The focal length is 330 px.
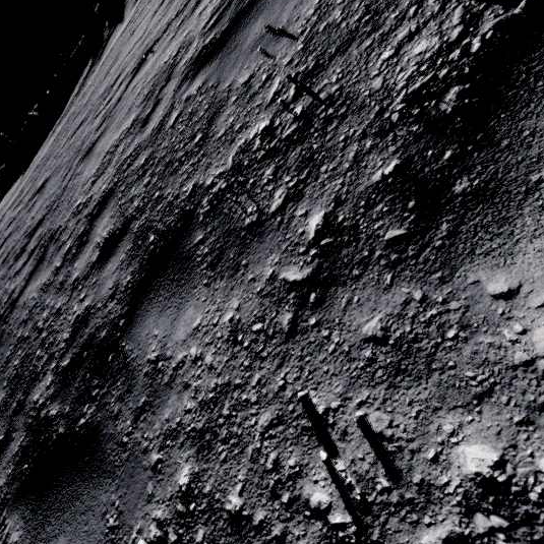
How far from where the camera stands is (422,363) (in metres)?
1.00

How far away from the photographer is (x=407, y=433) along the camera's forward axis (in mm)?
954

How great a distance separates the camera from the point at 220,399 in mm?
1524

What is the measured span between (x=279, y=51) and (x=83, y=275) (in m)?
2.88

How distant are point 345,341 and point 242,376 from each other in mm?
541

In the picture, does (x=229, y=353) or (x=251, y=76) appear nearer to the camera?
(x=229, y=353)

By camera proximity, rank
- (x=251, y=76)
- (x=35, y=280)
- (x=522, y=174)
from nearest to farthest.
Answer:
(x=522, y=174), (x=251, y=76), (x=35, y=280)

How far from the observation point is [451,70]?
1348 mm

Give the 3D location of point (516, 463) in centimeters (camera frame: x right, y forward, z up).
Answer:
(59, 78, -46)

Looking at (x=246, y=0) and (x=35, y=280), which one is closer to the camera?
(x=246, y=0)

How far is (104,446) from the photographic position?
203 centimetres

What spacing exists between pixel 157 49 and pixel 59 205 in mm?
3401

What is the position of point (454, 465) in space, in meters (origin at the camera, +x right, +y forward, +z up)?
(0.48, 0.85, -0.52)

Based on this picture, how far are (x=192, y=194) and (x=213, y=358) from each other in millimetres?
1390

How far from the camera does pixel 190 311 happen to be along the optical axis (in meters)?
1.97

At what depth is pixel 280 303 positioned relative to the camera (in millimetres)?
1498

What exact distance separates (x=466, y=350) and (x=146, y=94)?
5474 mm

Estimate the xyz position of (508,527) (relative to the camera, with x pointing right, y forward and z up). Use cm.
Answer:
(55, 74, -60)

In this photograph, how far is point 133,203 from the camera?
333cm

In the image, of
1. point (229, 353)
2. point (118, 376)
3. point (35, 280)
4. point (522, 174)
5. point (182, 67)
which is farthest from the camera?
point (35, 280)

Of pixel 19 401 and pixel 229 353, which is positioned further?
pixel 19 401

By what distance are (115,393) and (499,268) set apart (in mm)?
2275

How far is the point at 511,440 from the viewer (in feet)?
2.61
